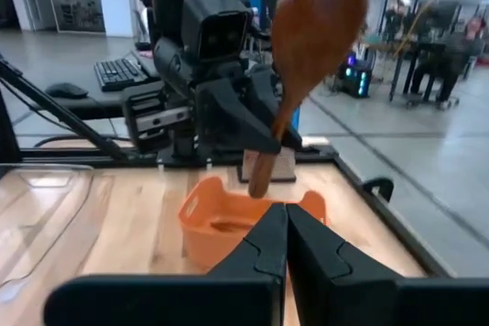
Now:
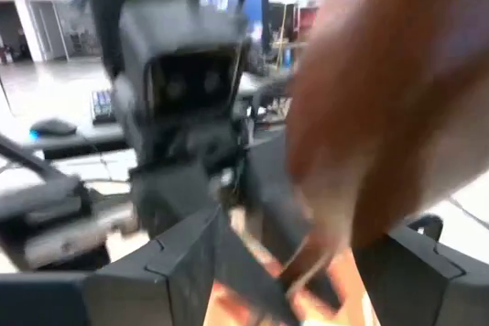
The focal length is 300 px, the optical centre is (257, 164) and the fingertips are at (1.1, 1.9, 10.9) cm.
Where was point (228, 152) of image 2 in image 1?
[240, 78]
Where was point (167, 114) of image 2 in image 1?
[206, 58]
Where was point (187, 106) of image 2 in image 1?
[217, 53]
